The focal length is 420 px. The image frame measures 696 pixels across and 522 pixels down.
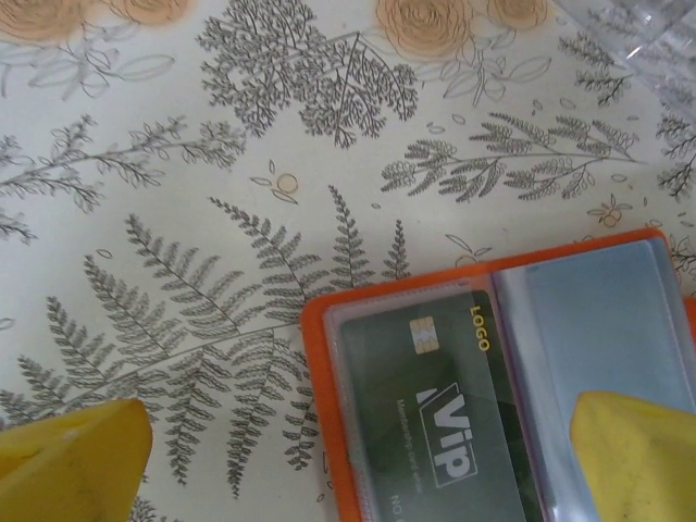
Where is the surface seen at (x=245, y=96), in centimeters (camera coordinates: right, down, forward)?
(-4.0, -6.2, 15.9)

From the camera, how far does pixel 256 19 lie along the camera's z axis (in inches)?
6.42

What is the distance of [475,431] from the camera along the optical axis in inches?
5.44

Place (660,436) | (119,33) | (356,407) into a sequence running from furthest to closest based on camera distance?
(119,33), (356,407), (660,436)

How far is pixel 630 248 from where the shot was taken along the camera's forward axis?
6.12 inches

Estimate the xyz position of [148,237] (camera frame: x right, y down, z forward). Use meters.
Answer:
(-0.072, -0.009, 0.149)

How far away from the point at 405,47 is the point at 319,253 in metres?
0.090

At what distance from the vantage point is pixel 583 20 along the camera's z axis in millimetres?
179

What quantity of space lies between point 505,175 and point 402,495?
12.1 centimetres

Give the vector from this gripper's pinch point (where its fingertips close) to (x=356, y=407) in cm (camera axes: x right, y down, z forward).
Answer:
(0.0, 1.1, 3.9)

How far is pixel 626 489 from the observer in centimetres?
7.6

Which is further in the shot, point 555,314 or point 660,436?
point 555,314

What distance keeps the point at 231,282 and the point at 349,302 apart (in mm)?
44

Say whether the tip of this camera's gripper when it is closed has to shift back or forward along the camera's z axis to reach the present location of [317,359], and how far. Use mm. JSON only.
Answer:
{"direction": "forward", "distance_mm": 43}

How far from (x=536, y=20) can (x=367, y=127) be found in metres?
0.089

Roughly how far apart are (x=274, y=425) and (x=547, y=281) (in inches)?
4.22

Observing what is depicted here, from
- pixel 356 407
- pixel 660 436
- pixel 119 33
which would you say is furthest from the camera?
pixel 119 33

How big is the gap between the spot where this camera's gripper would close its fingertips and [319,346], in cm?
4.5

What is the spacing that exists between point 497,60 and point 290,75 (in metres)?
0.084

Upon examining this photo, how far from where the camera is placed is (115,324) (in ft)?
0.473

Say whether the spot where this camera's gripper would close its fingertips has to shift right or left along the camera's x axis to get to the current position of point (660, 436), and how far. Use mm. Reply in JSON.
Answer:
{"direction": "right", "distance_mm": 49}

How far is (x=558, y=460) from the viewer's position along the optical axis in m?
0.137

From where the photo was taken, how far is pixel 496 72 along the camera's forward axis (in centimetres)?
17.2

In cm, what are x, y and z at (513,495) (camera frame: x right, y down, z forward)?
(5.3, 7.7, 13.8)

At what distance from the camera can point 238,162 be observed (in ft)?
0.511

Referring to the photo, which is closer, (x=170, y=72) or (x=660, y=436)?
(x=660, y=436)

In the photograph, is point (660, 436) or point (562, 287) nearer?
point (660, 436)
